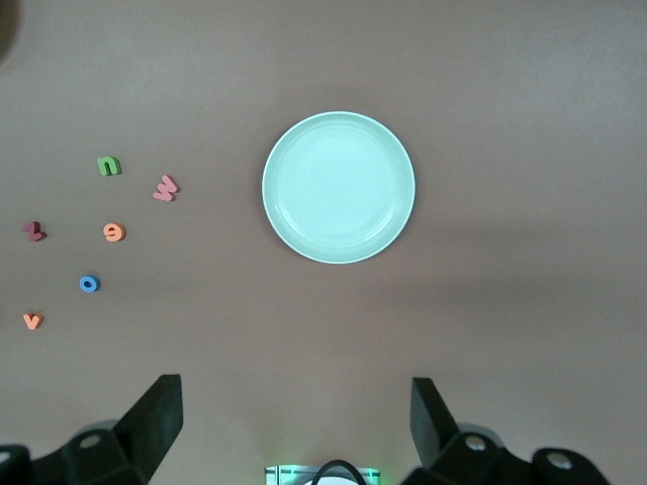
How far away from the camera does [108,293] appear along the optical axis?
582 mm

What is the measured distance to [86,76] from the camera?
0.498m

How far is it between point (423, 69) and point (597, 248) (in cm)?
35.4

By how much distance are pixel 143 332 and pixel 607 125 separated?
28.28 inches

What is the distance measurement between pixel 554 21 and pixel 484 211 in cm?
24.4

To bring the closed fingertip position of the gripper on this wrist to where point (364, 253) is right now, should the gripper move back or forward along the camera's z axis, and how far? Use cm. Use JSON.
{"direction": "forward", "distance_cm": 37.3}

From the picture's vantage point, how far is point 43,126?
51.5 centimetres

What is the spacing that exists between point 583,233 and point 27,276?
31.86 inches

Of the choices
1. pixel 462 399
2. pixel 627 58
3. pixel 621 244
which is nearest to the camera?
pixel 627 58

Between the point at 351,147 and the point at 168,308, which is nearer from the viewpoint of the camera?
the point at 351,147

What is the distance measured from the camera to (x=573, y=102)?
1.638 ft

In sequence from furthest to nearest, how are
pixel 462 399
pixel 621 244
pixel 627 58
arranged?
pixel 462 399 → pixel 621 244 → pixel 627 58

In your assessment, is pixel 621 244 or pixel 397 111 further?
pixel 621 244

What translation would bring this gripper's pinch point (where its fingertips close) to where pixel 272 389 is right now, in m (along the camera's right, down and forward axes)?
(-0.075, 0.173, 0.461)

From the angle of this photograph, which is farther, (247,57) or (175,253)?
(175,253)

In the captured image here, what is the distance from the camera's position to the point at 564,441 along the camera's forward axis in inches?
25.35

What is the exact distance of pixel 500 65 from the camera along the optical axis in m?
0.488

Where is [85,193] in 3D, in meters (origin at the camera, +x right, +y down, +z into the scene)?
(-0.334, -0.070, 0.539)

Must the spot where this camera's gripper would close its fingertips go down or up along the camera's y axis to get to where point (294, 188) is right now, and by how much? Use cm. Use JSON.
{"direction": "up", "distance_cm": 13.5}

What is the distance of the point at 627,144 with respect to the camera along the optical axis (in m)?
0.513

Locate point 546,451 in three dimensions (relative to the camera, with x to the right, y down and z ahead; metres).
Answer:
(0.058, 0.054, 0.101)

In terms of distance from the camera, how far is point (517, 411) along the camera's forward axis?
63.0 cm

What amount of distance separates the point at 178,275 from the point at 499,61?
1.711 ft

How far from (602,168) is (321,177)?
1.237 ft

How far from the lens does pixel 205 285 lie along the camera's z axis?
0.576 meters

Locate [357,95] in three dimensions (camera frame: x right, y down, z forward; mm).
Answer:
(40, -191, 501)

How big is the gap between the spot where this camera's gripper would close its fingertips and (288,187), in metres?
0.388
